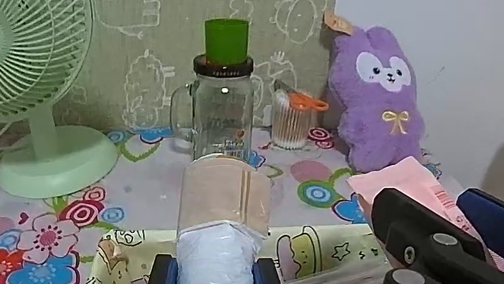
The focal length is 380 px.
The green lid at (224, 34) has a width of 4.8 centimeters.
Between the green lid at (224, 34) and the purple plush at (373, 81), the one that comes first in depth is the green lid.
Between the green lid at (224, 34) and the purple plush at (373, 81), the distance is 21.6 centimeters.
